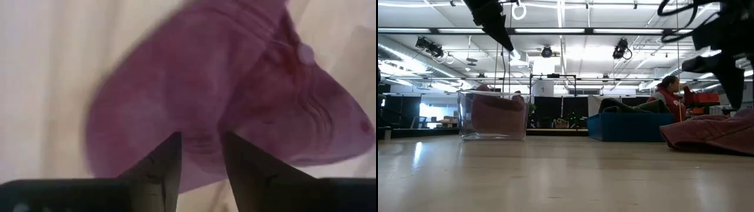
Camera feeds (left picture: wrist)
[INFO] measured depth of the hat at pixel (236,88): 15.3 centimeters
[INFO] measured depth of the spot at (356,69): 16.4 centimeters
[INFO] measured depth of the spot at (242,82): 15.3 centimeters
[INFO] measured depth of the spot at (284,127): 15.1 centimeters
